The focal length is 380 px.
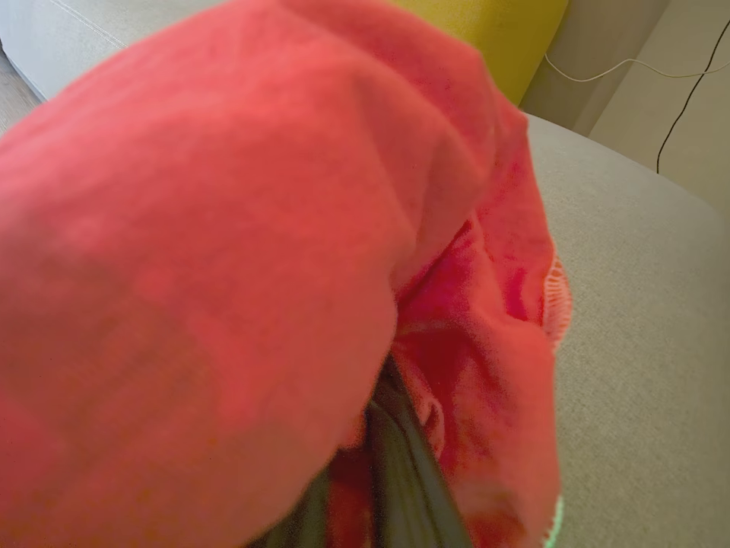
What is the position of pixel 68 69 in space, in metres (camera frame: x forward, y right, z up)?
(0.669, -0.558, 0.385)

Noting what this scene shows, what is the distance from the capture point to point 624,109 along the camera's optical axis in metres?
0.99

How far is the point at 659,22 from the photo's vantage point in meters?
0.88

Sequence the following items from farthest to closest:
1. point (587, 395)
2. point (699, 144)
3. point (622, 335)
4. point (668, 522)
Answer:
point (699, 144), point (622, 335), point (587, 395), point (668, 522)

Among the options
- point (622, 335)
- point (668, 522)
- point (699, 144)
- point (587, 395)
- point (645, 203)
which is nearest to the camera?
point (668, 522)

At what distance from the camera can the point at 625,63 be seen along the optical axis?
0.90 m

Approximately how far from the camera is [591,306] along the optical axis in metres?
0.27

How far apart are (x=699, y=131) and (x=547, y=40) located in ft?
1.42

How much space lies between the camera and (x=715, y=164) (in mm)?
926

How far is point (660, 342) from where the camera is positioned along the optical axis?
26.2cm

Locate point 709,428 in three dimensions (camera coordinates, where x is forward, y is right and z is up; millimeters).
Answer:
(219, 198, -88)

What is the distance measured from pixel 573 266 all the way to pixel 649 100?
3.119ft

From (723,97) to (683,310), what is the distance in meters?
0.92

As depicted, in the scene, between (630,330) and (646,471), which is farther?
(630,330)

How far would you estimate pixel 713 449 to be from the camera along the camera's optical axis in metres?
0.21

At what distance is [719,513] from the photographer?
18.0 centimetres

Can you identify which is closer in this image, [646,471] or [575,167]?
[646,471]

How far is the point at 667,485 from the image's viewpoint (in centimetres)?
18.1

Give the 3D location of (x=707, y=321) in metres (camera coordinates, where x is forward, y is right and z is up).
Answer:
(0.308, 0.274, -0.038)

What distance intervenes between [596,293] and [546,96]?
869 mm

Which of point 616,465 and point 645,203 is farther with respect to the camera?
point 645,203

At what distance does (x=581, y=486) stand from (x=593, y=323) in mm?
120

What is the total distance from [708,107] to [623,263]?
89.9cm
